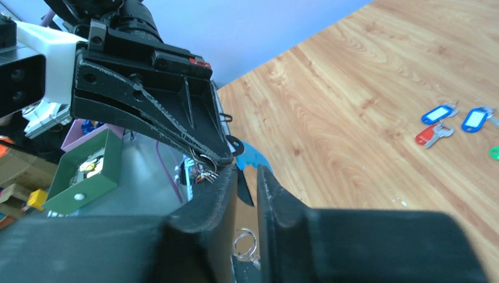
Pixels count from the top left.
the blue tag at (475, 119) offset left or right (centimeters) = right: 35.8
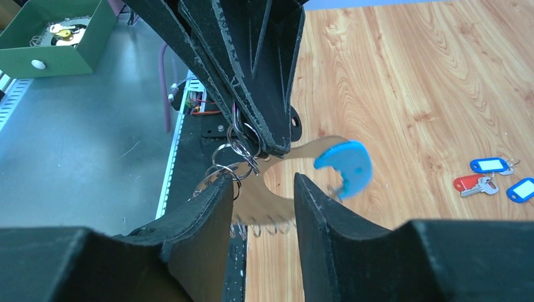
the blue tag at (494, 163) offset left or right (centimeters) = right: 33.3
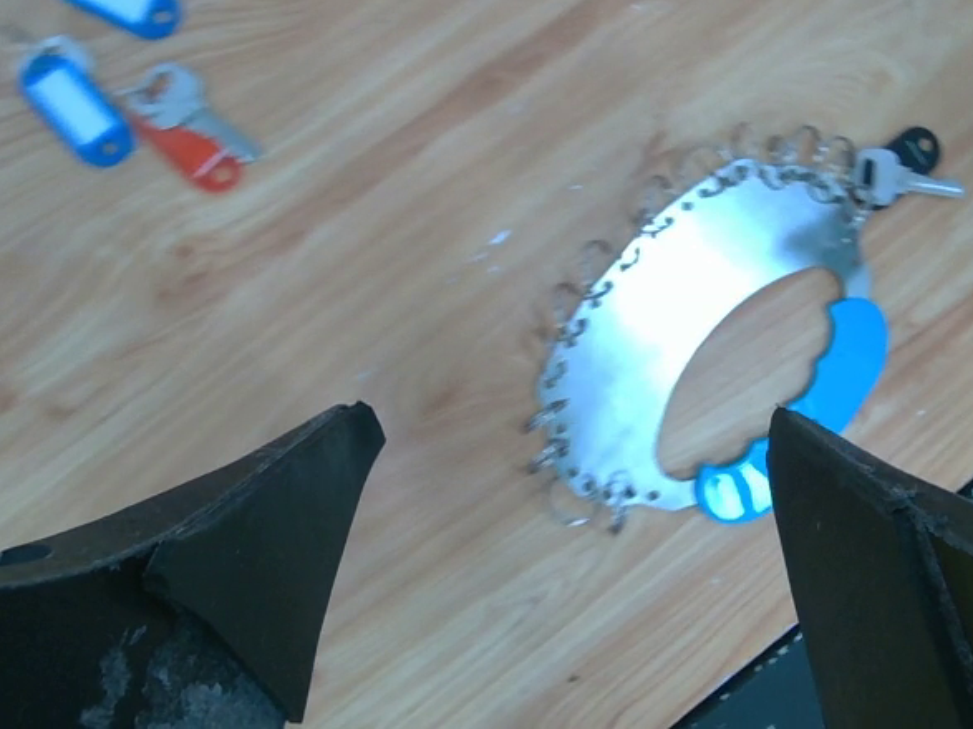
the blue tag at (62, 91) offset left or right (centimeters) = left: 19.5
